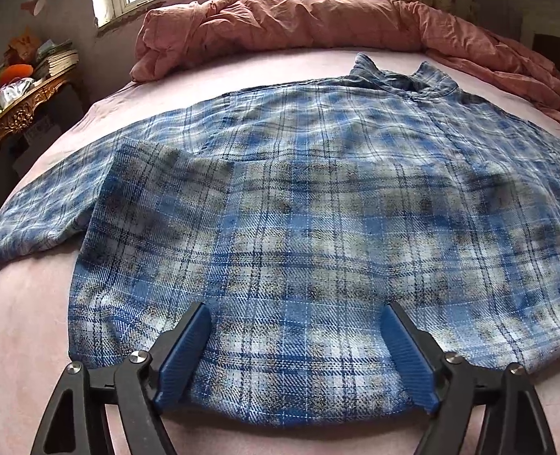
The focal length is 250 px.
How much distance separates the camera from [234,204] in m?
0.163

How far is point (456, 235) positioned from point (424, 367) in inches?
3.73

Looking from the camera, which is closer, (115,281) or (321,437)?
(321,437)

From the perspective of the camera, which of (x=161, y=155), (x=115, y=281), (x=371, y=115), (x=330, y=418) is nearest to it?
(x=330, y=418)

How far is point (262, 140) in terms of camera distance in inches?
8.62

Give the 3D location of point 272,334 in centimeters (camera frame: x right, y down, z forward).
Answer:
(-0.4, 4.8, 10.5)

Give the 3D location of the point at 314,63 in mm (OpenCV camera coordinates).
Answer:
(70, -357, 456)

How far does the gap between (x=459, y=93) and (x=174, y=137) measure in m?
0.420

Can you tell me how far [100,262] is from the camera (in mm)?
119

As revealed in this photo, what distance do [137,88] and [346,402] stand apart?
0.811 m

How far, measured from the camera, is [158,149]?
15.3 cm

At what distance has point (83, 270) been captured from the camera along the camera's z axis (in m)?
0.111

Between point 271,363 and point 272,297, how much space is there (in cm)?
3.5

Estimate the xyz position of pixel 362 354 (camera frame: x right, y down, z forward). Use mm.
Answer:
(35, 54, 93)

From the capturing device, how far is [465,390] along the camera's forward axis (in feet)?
0.151

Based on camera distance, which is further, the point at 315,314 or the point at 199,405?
the point at 315,314

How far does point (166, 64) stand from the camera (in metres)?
0.554

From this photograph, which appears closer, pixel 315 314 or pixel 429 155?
pixel 315 314

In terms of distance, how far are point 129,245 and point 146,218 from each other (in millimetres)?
20

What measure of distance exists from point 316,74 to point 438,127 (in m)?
0.247

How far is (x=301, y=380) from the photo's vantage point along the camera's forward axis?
0.086m

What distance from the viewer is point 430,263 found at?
0.118 meters

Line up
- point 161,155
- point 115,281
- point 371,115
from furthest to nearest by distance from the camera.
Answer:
point 371,115, point 161,155, point 115,281
